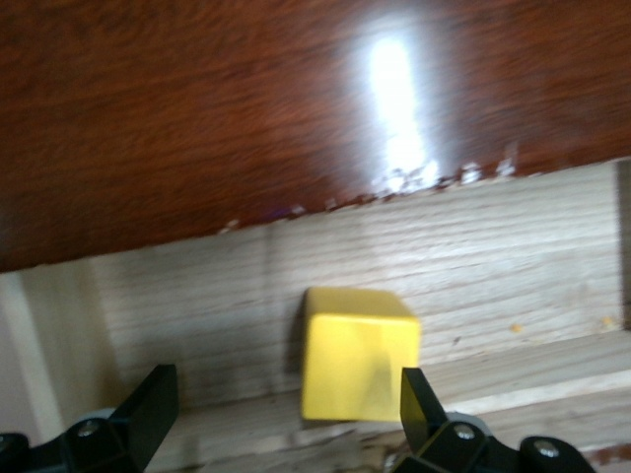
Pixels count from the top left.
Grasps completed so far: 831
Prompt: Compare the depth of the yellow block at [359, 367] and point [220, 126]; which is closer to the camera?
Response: Point [220, 126].

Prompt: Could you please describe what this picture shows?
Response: A yellow block sits inside an open wooden drawer with a glossy reddish-brown edge, with two black gripper fingers at the bottom of the view.

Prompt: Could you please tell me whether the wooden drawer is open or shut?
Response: Open

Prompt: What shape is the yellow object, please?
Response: It is roughly a cube with slightly rounded edges.

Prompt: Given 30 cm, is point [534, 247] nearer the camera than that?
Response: Yes.

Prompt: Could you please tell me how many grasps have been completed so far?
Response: 831 grasps

